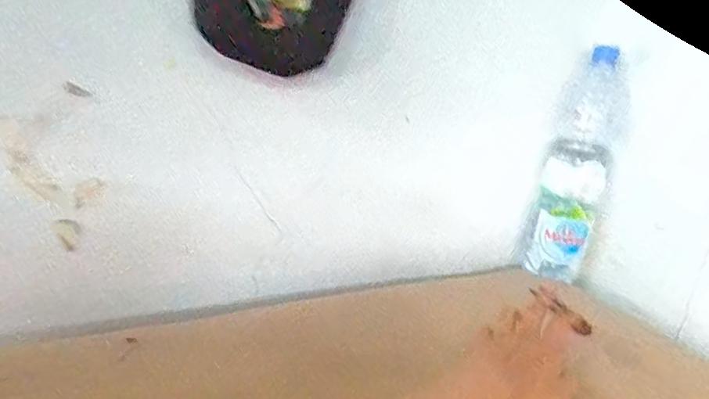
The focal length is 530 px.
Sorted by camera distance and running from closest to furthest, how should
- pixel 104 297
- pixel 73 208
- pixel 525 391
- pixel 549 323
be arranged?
pixel 525 391, pixel 549 323, pixel 73 208, pixel 104 297

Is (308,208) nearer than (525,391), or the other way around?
(525,391)

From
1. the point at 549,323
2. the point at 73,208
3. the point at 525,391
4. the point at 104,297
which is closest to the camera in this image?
the point at 525,391

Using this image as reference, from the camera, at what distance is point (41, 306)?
0.649 metres

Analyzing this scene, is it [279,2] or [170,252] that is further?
[170,252]

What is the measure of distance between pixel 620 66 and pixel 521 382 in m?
0.458

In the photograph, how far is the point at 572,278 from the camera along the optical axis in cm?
75.4

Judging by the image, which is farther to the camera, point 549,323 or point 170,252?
point 170,252

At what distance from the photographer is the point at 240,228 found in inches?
27.17

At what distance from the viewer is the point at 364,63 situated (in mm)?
618

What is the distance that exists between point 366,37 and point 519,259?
1.289 feet

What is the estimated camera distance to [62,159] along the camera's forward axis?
0.519 meters

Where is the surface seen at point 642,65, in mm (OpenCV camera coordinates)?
(378, -176, 700)

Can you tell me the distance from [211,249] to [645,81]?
613 mm

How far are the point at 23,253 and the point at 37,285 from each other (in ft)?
0.180

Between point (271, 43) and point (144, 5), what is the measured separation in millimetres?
137

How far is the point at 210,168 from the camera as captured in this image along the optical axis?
2.024 feet

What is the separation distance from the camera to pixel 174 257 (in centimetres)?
68.4

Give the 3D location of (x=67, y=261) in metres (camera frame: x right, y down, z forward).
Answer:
(-0.338, 0.073, 0.629)

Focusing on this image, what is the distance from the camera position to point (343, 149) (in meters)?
0.687

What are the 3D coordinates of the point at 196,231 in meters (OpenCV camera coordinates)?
(-0.199, 0.040, 0.668)

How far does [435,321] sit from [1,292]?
50.3cm

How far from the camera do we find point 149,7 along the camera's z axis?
0.471 meters
